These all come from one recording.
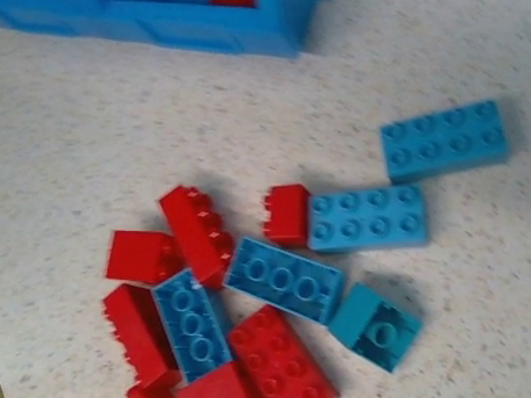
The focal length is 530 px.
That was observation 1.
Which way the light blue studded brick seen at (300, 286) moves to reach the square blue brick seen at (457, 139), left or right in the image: right.
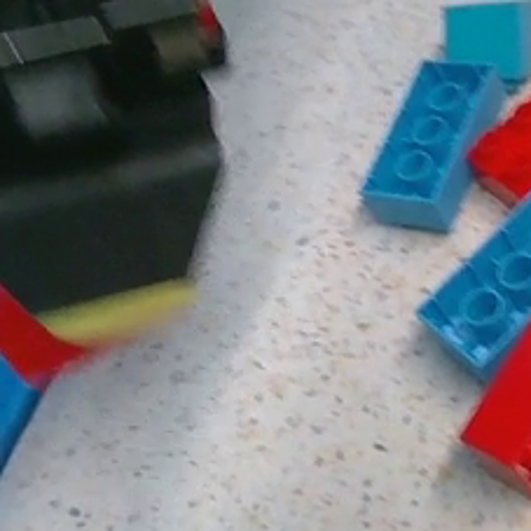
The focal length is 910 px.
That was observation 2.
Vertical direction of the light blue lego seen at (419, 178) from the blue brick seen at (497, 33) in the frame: down
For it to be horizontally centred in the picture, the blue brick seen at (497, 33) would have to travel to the left.
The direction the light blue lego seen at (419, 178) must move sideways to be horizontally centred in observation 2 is left.
